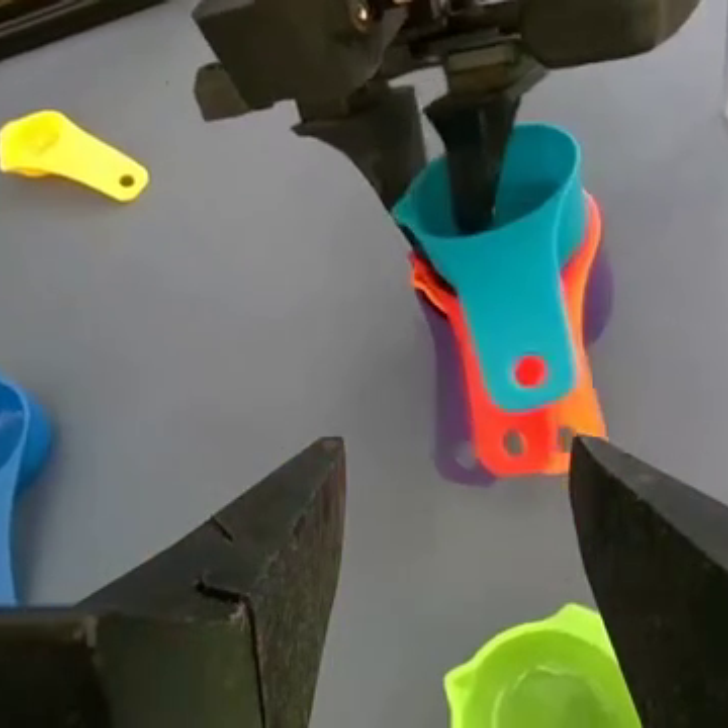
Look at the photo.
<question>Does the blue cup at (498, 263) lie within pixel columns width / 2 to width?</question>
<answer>yes</answer>
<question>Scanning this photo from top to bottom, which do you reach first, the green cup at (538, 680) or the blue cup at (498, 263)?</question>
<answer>the blue cup</answer>
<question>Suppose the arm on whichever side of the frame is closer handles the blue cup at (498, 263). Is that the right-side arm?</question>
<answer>yes</answer>
